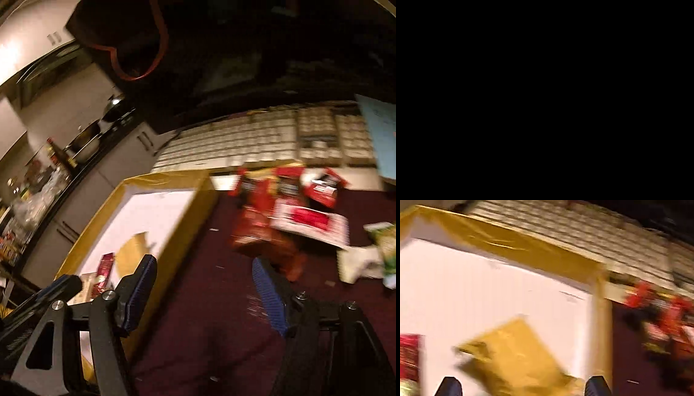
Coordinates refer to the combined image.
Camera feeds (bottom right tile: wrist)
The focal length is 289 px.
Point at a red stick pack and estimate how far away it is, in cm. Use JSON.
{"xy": [402, 376], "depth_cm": 18.6}
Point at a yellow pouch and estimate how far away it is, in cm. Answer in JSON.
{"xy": [523, 371], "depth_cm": 19.4}
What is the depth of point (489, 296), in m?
0.284
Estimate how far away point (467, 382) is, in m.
0.207
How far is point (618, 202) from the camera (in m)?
0.416
